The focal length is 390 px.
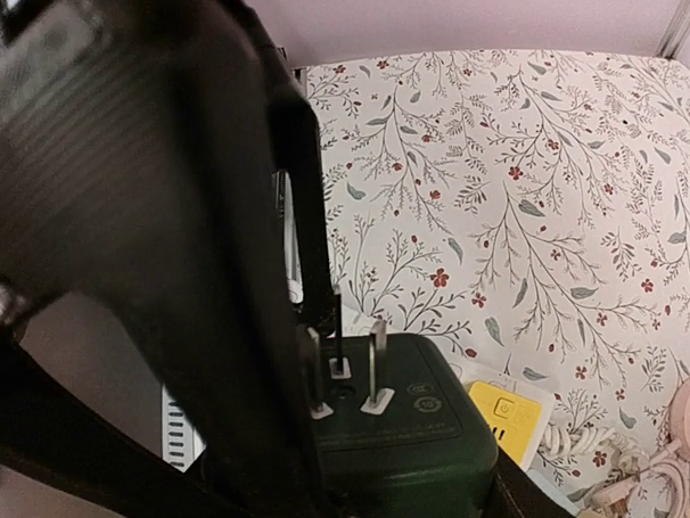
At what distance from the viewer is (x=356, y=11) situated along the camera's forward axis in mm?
498

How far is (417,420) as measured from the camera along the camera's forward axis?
2.71 inches

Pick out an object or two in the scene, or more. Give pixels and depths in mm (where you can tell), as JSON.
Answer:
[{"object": "dark green socket cube", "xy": [418, 442], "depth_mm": 64}, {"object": "plug", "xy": [375, 362]}]

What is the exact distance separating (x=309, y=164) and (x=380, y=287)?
0.282 metres

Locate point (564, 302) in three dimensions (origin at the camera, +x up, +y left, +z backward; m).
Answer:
(-0.046, -0.227, -0.358)

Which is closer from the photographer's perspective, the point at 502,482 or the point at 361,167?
the point at 502,482

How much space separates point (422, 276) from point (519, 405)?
174 millimetres

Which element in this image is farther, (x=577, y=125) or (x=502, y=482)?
(x=577, y=125)

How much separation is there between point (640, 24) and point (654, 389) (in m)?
0.614

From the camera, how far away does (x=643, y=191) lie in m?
0.388

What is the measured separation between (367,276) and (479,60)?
369 mm

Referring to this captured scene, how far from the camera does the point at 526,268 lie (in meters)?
0.378

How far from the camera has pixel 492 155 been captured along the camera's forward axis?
17.08 inches

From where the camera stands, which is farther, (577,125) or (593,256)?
(577,125)

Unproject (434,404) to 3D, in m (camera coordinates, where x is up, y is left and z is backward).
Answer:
(-0.029, -0.018, -0.073)

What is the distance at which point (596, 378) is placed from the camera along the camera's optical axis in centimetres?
32.3

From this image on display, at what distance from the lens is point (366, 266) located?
1.320 ft

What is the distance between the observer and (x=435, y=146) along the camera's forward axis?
1.470ft
